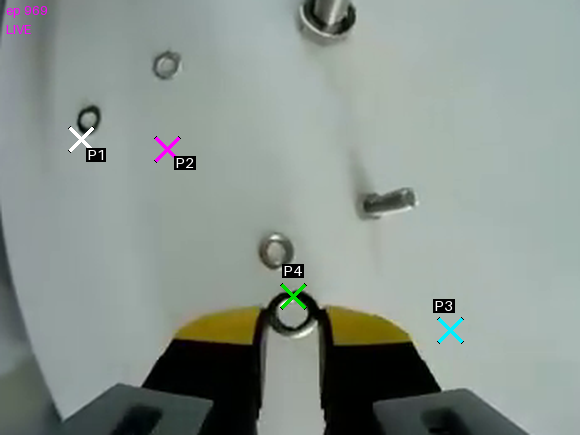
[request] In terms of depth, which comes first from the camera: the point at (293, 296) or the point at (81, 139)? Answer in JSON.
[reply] {"value": "point at (293, 296)"}
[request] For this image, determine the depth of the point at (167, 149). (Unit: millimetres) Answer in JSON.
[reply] {"value_mm": 197}
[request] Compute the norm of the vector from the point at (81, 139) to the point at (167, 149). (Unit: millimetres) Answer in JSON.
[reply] {"value_mm": 61}
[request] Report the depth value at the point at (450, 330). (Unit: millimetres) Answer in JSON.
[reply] {"value_mm": 207}
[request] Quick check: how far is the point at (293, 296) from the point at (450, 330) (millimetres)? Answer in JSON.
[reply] {"value_mm": 135}
